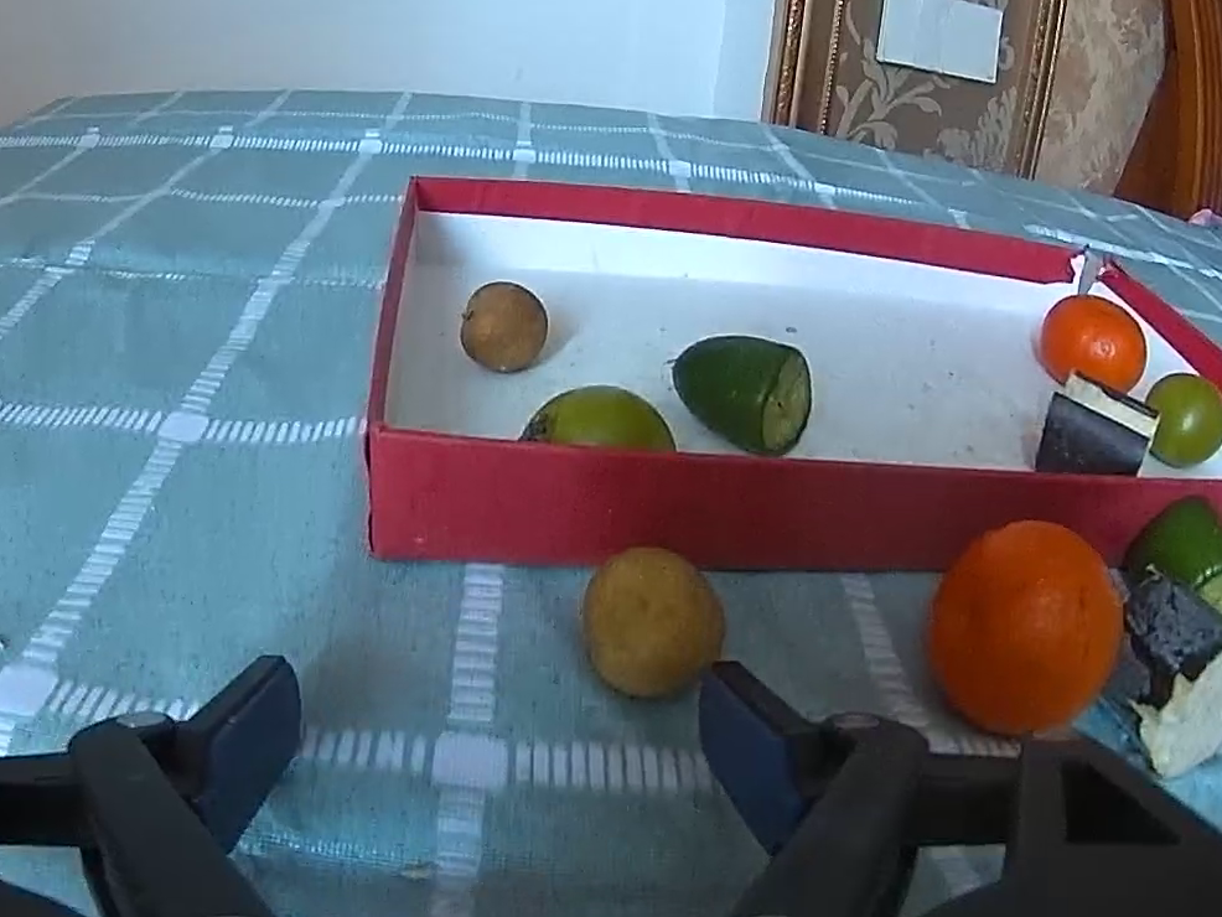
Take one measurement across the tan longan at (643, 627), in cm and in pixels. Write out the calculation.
True size ≈ 2.7 cm
Endpoints: (596, 676), (699, 572)
Size in the image = √((699 - 596)² + (676 - 572)²) = 146 px
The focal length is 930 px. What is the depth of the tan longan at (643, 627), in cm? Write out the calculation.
Distance from the camera = focal length · true size / size in the image = 930 · 2.7 / 146 = 17.2 cm
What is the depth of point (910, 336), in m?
0.330
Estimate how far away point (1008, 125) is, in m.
0.916
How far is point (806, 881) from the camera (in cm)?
6.9
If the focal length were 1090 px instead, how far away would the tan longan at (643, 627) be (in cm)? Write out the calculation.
Distance from the camera = focal length · true size / size in the image = 1090 · 2.7 / 146 = 20.2 cm
